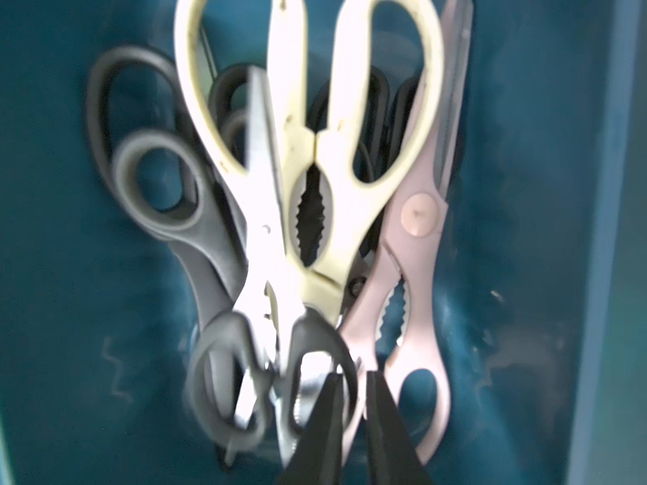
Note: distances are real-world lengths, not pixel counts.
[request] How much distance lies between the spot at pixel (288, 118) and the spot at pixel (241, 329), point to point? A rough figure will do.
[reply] 7 cm.
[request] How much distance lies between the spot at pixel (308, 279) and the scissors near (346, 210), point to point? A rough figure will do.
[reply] 3 cm.
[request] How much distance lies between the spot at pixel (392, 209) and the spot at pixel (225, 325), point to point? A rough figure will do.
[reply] 7 cm.
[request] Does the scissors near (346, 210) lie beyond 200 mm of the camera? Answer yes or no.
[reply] No.
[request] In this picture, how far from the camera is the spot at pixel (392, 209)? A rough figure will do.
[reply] 11 cm.
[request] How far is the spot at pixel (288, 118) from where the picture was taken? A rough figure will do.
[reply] 9 cm.
